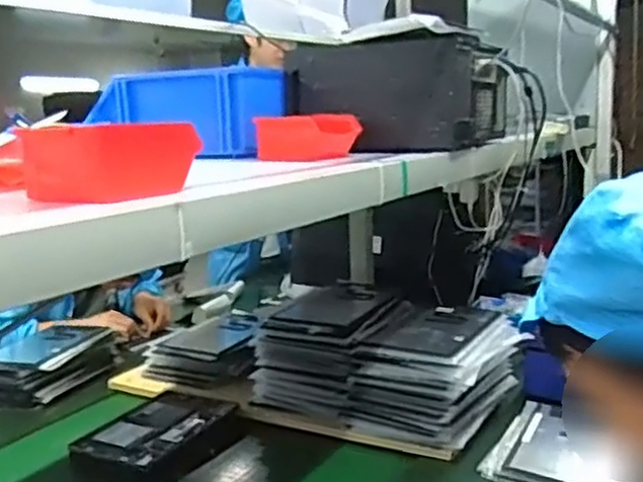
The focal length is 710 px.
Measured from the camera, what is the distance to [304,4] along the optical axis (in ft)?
6.749

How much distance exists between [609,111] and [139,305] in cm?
170.0

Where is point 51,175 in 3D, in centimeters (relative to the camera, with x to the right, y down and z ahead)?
(-24.8, -6.0, 64.2)

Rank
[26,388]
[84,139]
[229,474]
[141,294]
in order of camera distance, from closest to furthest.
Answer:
[84,139] → [229,474] → [26,388] → [141,294]

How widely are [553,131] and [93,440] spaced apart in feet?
4.731

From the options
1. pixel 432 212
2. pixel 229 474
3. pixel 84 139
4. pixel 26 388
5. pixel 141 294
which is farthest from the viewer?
pixel 141 294

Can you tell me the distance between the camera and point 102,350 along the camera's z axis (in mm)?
1534

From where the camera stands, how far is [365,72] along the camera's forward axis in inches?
48.01

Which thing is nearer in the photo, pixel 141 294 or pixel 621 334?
pixel 621 334

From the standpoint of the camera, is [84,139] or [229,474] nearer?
[84,139]

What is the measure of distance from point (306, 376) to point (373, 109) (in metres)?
0.476

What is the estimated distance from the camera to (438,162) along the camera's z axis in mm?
1163

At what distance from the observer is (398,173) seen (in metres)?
0.999

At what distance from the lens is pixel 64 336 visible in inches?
62.37

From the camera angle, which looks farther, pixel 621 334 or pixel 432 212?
pixel 432 212

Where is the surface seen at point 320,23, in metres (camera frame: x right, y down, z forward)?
(-0.003, -0.629, 2.061)

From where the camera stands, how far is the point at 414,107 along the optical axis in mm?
1192

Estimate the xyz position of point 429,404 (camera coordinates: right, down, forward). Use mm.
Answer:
(169, 256, 1122)

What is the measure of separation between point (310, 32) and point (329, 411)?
4.026 feet

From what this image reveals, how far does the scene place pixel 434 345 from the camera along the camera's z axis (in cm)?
116.4

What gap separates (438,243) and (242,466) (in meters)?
0.731

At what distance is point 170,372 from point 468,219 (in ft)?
2.346

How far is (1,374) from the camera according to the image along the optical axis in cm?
139.8
